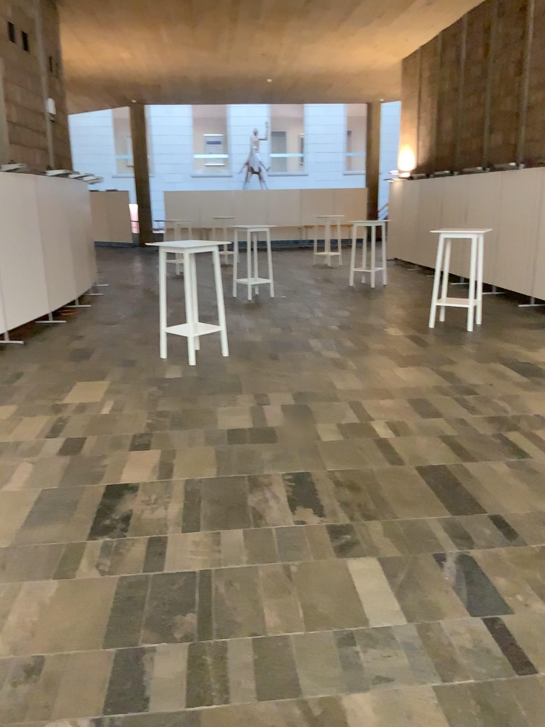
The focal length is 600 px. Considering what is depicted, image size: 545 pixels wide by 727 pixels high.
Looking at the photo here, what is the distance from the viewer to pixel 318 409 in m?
4.65

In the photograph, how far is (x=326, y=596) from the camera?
2475 mm

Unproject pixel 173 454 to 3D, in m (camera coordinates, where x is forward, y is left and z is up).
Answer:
(3.89, 0.63, -0.64)

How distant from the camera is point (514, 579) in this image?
8.42 feet

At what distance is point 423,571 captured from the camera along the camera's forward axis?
2633mm

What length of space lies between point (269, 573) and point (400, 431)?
1.85 m

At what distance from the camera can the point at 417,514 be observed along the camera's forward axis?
3.10 m

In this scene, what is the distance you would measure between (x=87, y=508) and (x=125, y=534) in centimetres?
36

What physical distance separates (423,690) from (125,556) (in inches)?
55.6

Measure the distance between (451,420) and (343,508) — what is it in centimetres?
156

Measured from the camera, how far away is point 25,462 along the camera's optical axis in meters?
3.76

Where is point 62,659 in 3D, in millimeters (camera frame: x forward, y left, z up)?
(2160, 747, -1085)

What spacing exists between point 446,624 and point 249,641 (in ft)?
2.45

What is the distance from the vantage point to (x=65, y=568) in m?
2.68

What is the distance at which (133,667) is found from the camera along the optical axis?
2.12m

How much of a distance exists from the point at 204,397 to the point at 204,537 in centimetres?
209

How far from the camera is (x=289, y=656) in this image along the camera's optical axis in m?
2.16

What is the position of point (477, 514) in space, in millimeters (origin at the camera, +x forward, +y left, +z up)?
(3090, -1052, -811)
